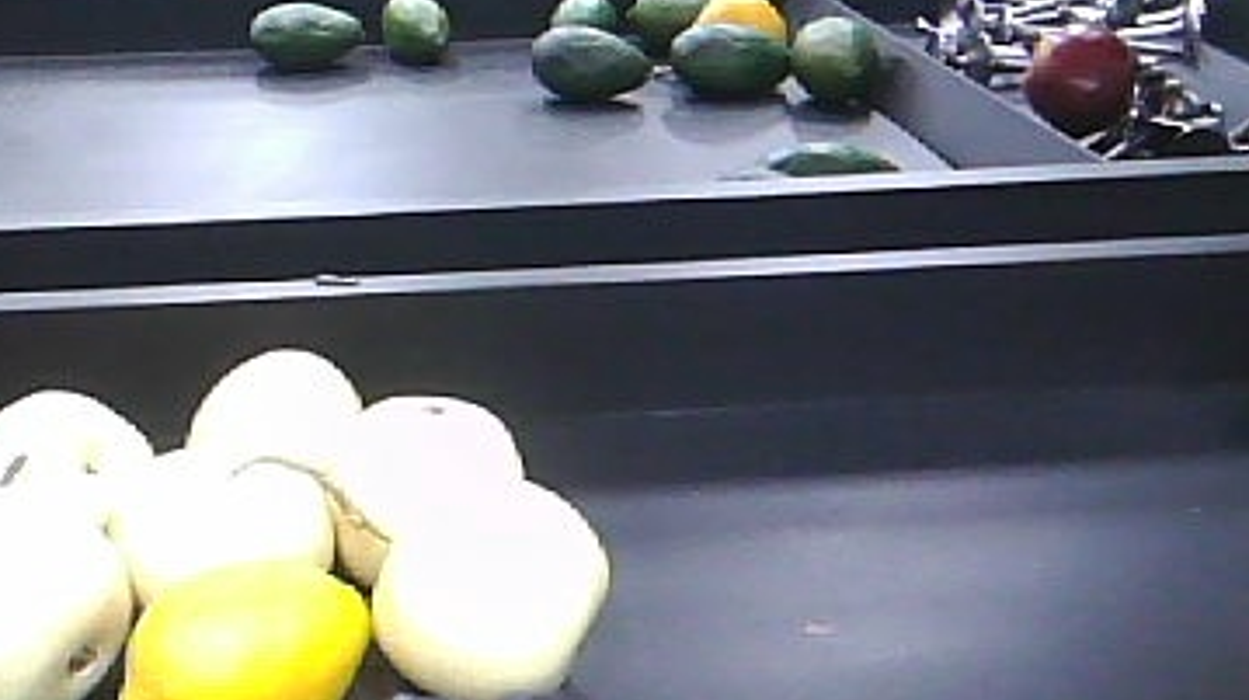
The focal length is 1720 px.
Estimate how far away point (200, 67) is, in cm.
152.9
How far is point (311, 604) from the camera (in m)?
0.594
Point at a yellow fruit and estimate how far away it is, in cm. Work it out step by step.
Pixel: (241, 659)
Endpoints: (126, 659), (360, 659)
Size in pixels = 360 - 126 = 234 px
Actual size ≈ 8.0 cm
Distance = focal length × actual size / size in pixels = 1720 × 8.0 / 234 = 58.8 cm
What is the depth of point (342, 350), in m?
0.829
